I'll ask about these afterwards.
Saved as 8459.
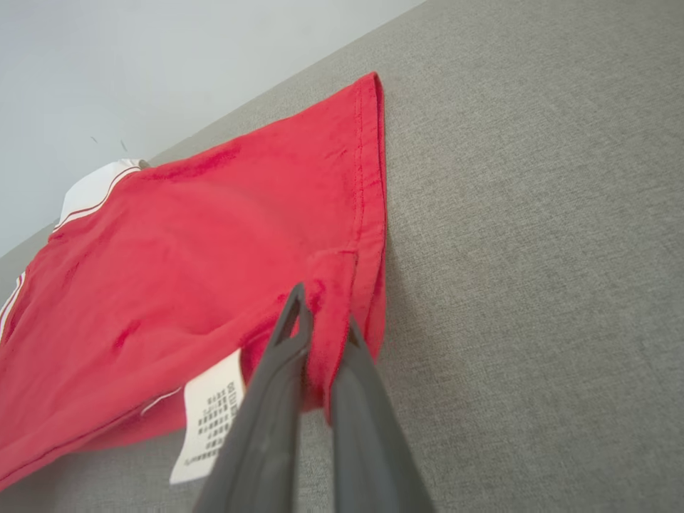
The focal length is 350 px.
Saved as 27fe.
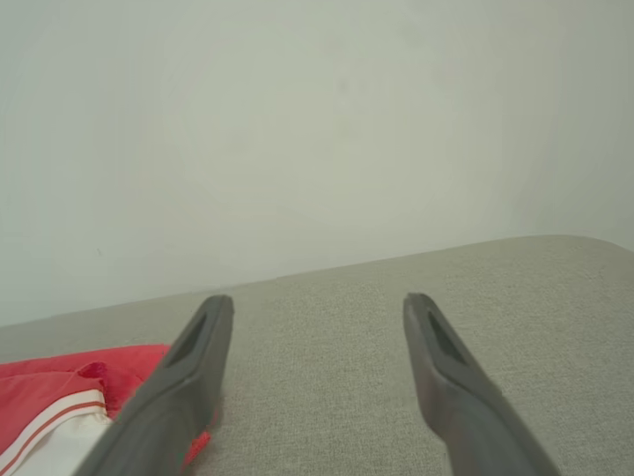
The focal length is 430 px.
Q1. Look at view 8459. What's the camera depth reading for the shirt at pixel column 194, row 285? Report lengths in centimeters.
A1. 21.5 centimeters

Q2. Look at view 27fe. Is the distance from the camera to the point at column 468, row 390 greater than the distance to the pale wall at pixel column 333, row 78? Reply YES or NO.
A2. NO

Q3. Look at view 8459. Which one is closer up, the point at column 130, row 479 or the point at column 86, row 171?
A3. The point at column 130, row 479

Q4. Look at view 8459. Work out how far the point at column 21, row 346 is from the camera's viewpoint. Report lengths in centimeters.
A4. 28.6 centimeters

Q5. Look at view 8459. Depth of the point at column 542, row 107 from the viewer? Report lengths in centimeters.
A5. 19.6 centimeters

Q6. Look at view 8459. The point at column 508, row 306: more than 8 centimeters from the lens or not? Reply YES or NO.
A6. YES

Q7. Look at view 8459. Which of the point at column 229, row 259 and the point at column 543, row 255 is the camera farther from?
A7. The point at column 229, row 259

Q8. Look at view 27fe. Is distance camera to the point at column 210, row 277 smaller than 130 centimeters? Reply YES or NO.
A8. YES

